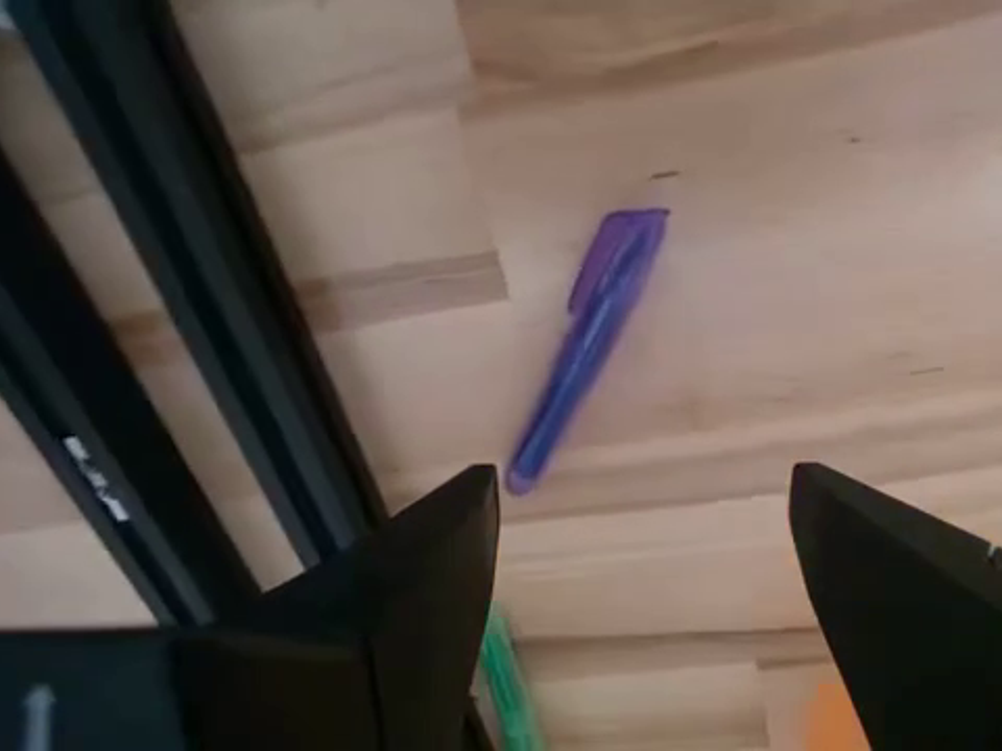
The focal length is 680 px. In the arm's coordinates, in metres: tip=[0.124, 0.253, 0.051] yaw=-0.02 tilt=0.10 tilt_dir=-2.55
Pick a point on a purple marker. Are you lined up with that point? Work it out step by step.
Purple marker: pixel (591, 343)
Where the gripper would land: (653, 350)
Gap right in the image ~ -0.015 m
Gap up in the image ~ 0.003 m
Image right, in the arm's axes = (cos(yaw), sin(yaw)) = (cos(-0.02), sin(-0.02)) = (1.000, -0.020)
Image up, in the arm's axes = (-sin(yaw), cos(yaw)) = (0.020, 1.000)
Move = gap right * image right + gap up * image up = -0.015 * (1.000, -0.020) + 0.003 * (0.020, 1.000) = (-0.015, 0.003) m
Goal = tip + move = (0.124, 0.253) + (-0.015, 0.003) = (0.109, 0.256) m
Length of the move = sqrt((-0.015)**2 + 0.003**2) = 0.015 m
Lined up (within 0.02 m)? 0.015 < 0.02, so yes
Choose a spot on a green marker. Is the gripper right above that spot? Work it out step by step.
Green marker: pixel (508, 679)
Where the gripper would land: (653, 350)
Gap right in the image ~ -0.044 m
Gap up in the image ~ -0.117 m
Image right, in the arm's axes = (cos(yaw), sin(yaw)) = (cos(-0.02), sin(-0.02)) = (1.000, -0.020)
Image up, in the arm's axes = (-sin(yaw), cos(yaw)) = (0.020, 1.000)
Move = gap right * image right + gap up * image up = -0.044 * (1.000, -0.020) + (-0.117) * (0.020, 1.000) = (-0.046, -0.116) m
Goal = tip + move = (0.124, 0.253) + (-0.046, -0.116) = (0.078, 0.137) m
Length of the move = sqrt((-0.046)**2 + (-0.116)**2) = 0.125 m
Lined up (within 0.02 m)? 0.125 >= 0.02, so no
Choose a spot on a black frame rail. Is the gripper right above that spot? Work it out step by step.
Black frame rail: pixel (188, 313)
Where the gripper would land: (653, 350)
Gap right in the image ~ -0.106 m
Gap up in the image ~ 0.015 m
Image right, in the arm's axes = (cos(yaw), sin(yaw)) = (cos(-0.02), sin(-0.02)) = (1.000, -0.020)
Image up, in the arm's axes = (-sin(yaw), cos(yaw)) = (0.020, 1.000)
Move = gap right * image right + gap up * image up = -0.106 * (1.000, -0.020) + 0.015 * (0.020, 1.000) = (-0.106, 0.017) m
Goal = tip + move = (0.124, 0.253) + (-0.106, 0.017) = (0.018, 0.270) m
Length of the move = sqrt((-0.106)**2 + 0.017**2) = 0.107 m
Lined up (within 0.02 m)? 0.107 >= 0.02, so no
